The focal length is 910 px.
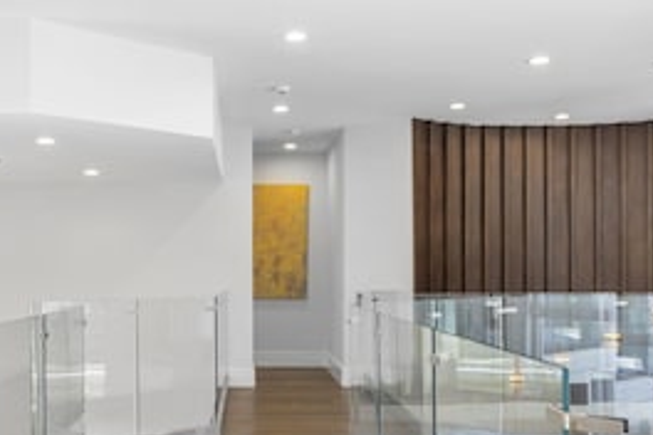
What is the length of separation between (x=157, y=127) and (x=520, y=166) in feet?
20.5

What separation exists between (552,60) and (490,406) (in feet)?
19.3

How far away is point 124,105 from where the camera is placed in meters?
6.63

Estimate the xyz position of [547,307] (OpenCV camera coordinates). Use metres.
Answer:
(1.94, 0.82, 8.33)

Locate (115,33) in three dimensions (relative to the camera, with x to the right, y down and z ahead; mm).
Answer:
(-1512, -1301, 6461)

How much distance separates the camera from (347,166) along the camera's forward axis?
431 inches

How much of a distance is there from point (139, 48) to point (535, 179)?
658 centimetres

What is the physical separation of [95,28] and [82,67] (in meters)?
0.28

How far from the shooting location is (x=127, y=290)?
1061 centimetres

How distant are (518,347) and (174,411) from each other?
3268 mm

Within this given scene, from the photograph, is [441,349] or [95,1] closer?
[441,349]

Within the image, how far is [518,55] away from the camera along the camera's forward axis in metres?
7.82

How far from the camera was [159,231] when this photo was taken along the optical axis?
10691 millimetres

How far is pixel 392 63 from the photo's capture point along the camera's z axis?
7.89 m

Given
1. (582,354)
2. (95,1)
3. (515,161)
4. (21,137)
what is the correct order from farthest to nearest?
1. (515,161)
2. (582,354)
3. (21,137)
4. (95,1)

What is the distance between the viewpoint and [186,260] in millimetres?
10681

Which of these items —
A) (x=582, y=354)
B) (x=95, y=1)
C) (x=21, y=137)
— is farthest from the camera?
(x=582, y=354)

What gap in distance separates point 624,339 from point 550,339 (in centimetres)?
61

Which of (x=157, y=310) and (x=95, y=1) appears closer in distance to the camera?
(x=95, y=1)

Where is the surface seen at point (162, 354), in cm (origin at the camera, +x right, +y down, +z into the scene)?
(-132, 110, 708)

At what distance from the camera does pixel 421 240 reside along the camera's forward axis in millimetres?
11289

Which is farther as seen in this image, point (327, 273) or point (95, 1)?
point (327, 273)

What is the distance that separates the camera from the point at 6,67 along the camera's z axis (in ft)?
19.5
